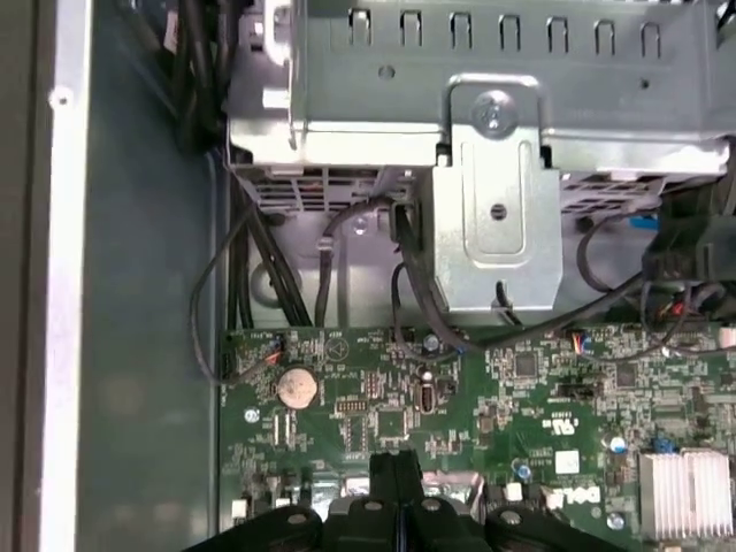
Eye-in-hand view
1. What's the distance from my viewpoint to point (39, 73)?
9.6cm
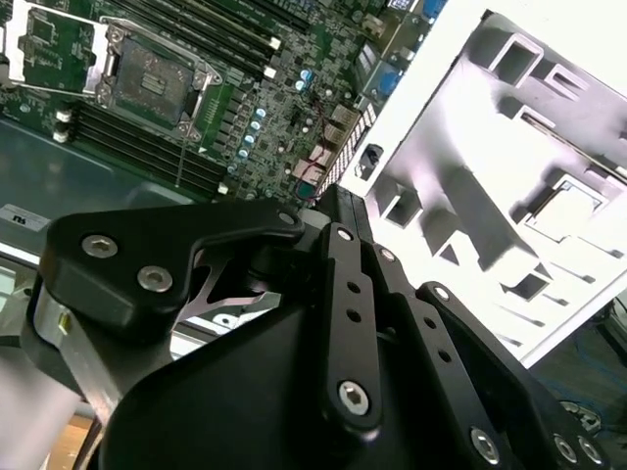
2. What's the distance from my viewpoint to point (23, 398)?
39.0cm
